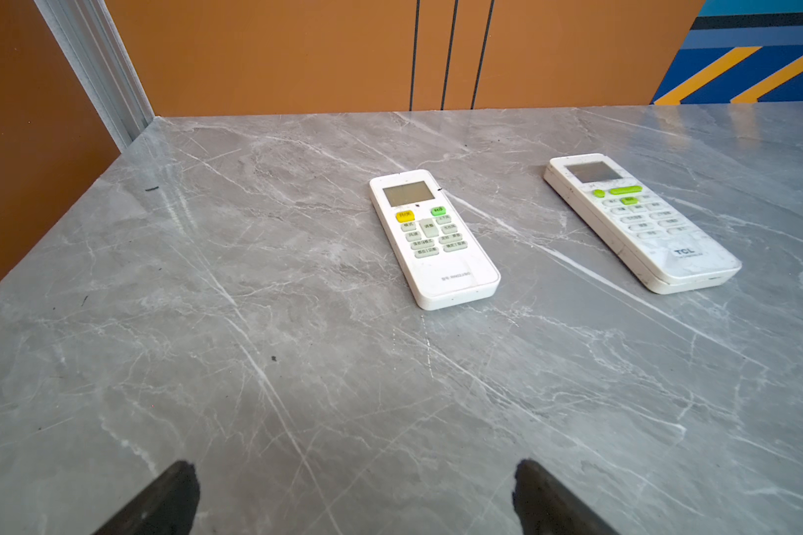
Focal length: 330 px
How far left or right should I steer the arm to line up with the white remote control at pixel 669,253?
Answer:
right 8.1 inches
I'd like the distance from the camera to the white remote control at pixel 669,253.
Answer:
8.4 inches
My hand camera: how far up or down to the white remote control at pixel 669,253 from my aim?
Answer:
up 0.5 inches
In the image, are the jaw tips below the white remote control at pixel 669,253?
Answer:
yes
